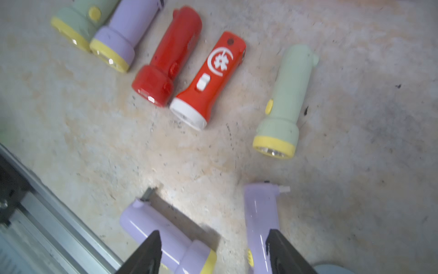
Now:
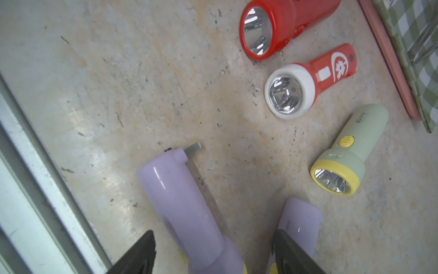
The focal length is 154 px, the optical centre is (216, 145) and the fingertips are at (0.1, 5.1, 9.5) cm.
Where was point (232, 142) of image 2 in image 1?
[179, 169]
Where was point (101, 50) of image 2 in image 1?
[91, 167]
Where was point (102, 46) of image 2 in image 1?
[91, 165]
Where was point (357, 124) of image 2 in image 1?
[275, 82]
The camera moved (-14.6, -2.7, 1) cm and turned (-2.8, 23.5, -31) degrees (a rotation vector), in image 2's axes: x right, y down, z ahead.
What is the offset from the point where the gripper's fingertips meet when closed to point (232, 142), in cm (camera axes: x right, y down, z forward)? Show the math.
In image 1: (179, 169)
Lens distortion: small
With the camera's turn undone = (179, 169) rotated by (2.8, -23.5, 31) degrees = (96, 119)
Disparity in x = 96 - 232 = -136 px
Pixels from centre = 96 - 216 = -120 px
Depth = (focal length * move right - pixels from centre * move ahead) / disparity = (154 * (-14.6) - (-120) * 1) / (-136) = (-2248.4 - (-120)) / (-136) = -2128.4 / (-136) = 15.7 cm
Right of the camera = (x - centre x) * depth / focal length = (232 - 216) * 15.7 / 154 = 1.6 cm
Down from the camera = (y - centre y) * depth / focal length = (142 - 145) * 15.7 / 154 = -0.3 cm
From the fingertips = (right, down, depth) - fingertips = (1.6, -0.3, 15.7) - (0.1, 5.1, 9.5) = (1.5, -5.4, 6.2) cm
If I closed now, would that point be between the fingertips? no
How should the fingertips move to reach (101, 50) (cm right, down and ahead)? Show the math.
In image 1: (91, 167)
Lens distortion: small
With the camera's turn undone = (91, 167) rotated by (2.8, -23.5, 31) degrees = (-63, 34)
Disparity in x = -63 - 101 = -164 px
Pixels from centre = -63 - 216 = -279 px
Depth = (focal length * move right - pixels from centre * move ahead) / disparity = (154 * (-14.6) - (-279) * 1) / (-164) = (-2248.4 - (-279)) / (-164) = -1969.4 / (-164) = 12.0 cm
Right of the camera ~ -9.0 cm
Down from the camera ~ -7.0 cm
From the fingertips = (right, down, depth) - fingertips = (-9.0, -7.0, 12.0) - (0.1, 5.1, 9.5) = (-9.1, -12.1, 2.5) cm
If I closed now, would that point be between the fingertips? no
